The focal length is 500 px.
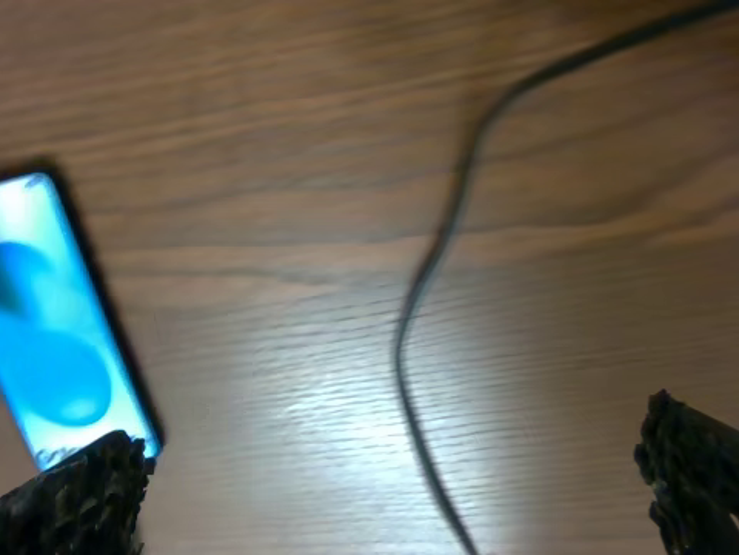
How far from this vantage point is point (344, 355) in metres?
0.25

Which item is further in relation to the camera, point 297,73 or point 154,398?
point 154,398

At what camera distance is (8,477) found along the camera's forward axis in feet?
0.95

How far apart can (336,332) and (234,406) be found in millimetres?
70

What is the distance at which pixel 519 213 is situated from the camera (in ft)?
0.73

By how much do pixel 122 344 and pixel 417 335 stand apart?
0.15 m

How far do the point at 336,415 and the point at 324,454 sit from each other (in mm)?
25

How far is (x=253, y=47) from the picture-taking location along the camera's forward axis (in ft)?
0.69

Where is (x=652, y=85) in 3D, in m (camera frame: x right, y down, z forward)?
(0.116, -0.079, 0.203)

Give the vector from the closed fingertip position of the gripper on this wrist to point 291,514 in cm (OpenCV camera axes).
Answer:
(-4.4, 9.8, 18.5)

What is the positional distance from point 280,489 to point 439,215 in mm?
173

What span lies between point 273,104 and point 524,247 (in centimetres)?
12.8

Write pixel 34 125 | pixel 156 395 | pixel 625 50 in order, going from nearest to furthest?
pixel 625 50
pixel 34 125
pixel 156 395

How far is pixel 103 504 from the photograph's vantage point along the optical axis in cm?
8.3

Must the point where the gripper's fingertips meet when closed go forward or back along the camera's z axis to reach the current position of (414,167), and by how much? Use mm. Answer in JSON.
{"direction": "forward", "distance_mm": 124}

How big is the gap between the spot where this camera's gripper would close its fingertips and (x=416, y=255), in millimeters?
144

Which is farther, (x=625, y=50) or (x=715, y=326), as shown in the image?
(x=715, y=326)

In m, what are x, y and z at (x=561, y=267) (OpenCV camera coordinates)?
(0.087, -0.005, 0.227)

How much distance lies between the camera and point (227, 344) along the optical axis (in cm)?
25.2

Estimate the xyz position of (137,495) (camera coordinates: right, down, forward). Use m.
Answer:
(-0.044, 0.041, 0.094)

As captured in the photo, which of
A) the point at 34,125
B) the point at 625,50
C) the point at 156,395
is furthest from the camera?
the point at 156,395

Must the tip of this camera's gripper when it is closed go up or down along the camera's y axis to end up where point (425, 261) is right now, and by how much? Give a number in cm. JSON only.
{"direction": "up", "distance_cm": 4.2}

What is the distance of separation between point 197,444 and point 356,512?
0.10 m

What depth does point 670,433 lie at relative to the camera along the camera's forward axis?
3.07 inches

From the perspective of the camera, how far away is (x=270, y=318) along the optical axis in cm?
24.6

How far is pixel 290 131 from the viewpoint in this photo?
219 mm

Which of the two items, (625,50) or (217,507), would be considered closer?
(625,50)
